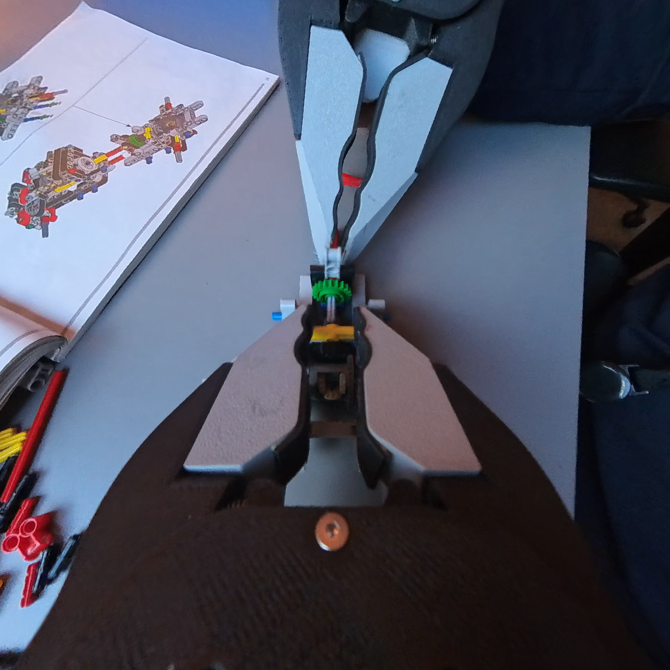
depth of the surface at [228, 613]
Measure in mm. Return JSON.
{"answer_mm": 41}
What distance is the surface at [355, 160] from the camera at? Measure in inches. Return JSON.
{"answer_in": 8.6}
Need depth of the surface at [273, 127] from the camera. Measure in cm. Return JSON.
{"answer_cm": 22.7}
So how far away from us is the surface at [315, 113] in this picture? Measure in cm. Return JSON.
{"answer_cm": 12.9}
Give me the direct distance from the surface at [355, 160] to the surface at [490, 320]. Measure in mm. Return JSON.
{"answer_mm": 157}
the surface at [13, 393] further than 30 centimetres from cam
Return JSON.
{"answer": false}
